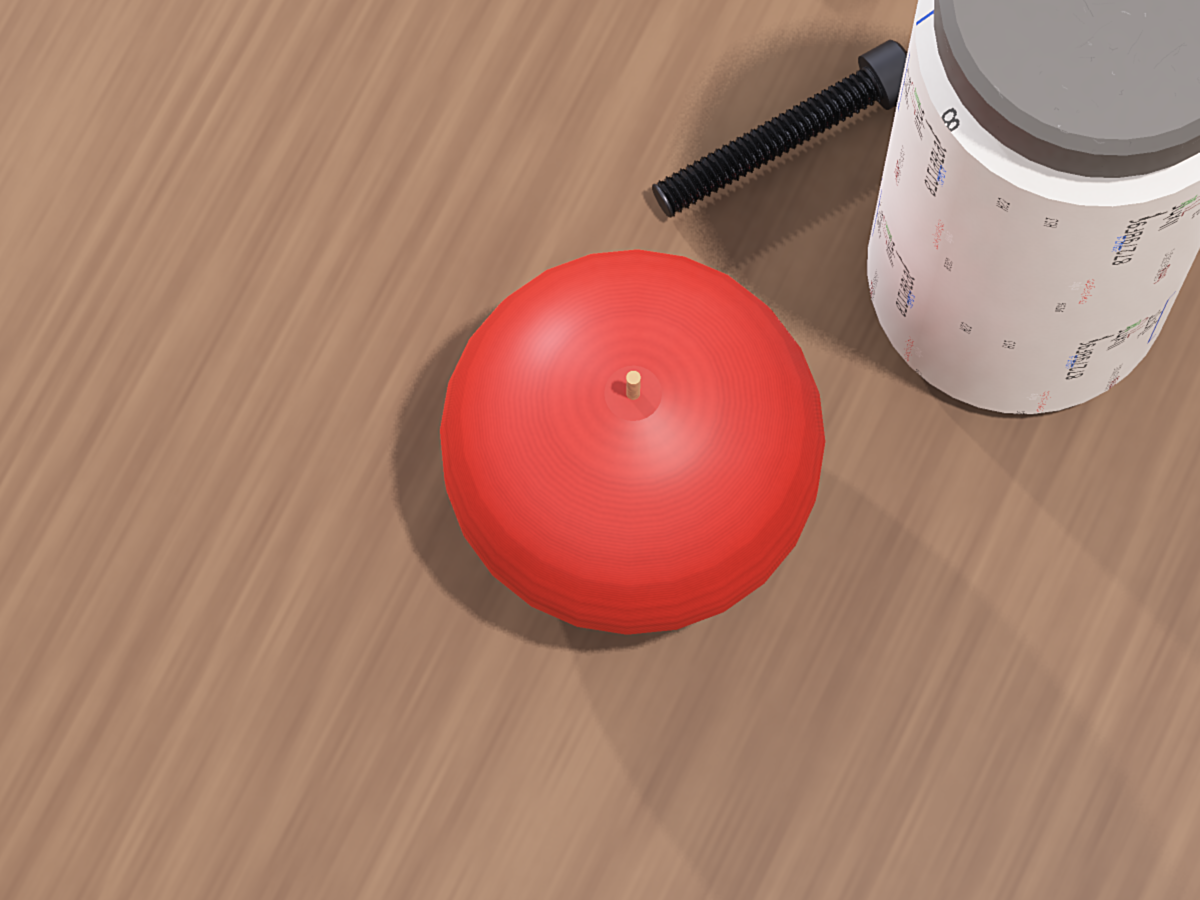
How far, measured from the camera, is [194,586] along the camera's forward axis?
29.41 inches

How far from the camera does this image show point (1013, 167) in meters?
0.63

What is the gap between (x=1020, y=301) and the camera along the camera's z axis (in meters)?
0.68

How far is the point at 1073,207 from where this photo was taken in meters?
0.63

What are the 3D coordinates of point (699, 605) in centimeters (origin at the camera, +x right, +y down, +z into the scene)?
(1.8, 2.9, 70.4)

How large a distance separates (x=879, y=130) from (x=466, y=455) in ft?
0.41

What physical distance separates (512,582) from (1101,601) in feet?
0.40

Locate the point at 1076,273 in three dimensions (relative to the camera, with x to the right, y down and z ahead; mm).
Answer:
(83, -31, 662)

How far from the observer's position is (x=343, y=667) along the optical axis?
2.436 feet

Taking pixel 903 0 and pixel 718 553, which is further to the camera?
pixel 903 0

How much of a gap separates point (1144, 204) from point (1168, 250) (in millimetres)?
37

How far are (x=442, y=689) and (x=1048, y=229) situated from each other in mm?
168

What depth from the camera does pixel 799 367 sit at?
2.321 feet

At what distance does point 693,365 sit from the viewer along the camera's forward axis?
690 millimetres

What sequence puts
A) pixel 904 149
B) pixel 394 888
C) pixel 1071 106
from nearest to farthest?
pixel 1071 106
pixel 904 149
pixel 394 888

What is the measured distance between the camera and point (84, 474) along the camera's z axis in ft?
2.47

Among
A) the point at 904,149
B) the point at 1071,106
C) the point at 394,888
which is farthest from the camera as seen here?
the point at 394,888

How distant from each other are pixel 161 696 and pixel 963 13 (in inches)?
8.88

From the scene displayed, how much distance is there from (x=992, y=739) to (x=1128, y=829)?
3.1 centimetres

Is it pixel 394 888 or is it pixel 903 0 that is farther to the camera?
pixel 903 0

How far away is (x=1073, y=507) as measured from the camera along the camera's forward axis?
2.462 ft

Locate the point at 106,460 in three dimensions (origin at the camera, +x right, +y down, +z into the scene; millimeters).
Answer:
(-98, 2, 754)

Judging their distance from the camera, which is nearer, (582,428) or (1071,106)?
(1071,106)
